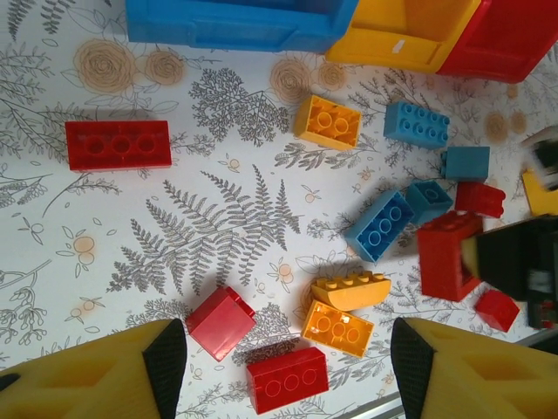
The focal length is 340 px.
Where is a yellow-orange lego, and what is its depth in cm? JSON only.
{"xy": [324, 122], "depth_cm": 28.4}
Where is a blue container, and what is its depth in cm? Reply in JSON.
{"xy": [250, 25], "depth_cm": 23.1}
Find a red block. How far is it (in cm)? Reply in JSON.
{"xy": [288, 379], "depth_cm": 27.0}
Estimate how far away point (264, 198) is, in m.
0.289
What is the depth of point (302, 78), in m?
0.303
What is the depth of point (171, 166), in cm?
24.1
